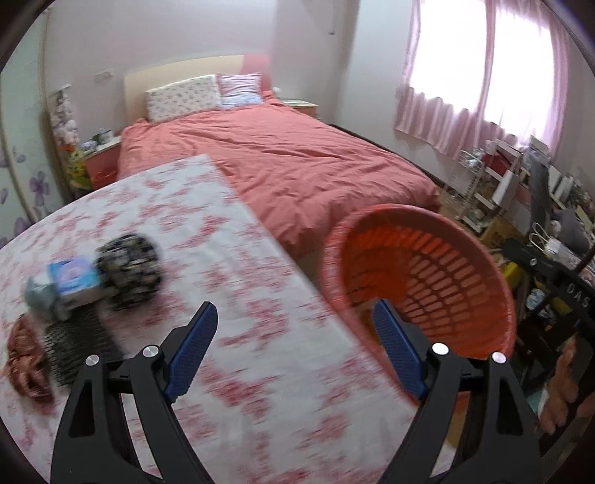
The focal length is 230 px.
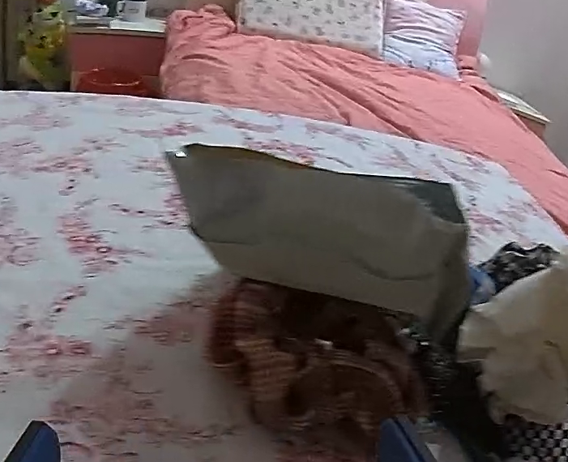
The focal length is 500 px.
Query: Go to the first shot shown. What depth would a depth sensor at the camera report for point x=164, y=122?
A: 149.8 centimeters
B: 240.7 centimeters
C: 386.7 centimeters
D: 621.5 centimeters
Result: A: 149.8 centimeters
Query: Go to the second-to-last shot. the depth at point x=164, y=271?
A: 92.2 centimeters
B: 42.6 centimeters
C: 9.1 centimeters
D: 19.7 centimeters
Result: D: 19.7 centimeters
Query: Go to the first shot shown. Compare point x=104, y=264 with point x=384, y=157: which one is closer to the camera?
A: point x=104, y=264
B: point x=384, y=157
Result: A: point x=104, y=264
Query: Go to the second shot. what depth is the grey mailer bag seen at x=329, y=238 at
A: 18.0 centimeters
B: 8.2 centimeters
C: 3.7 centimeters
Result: A: 18.0 centimeters
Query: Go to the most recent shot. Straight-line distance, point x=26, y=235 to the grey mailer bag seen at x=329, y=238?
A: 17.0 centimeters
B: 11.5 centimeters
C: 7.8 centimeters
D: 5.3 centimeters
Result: A: 17.0 centimeters
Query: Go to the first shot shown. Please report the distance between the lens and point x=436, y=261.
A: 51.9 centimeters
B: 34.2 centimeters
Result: B: 34.2 centimeters
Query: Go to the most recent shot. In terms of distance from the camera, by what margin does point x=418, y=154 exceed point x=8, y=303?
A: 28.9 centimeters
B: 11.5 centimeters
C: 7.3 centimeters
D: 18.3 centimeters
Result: A: 28.9 centimeters
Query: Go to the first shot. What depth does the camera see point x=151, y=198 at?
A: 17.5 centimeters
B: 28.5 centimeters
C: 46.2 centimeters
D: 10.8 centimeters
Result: B: 28.5 centimeters
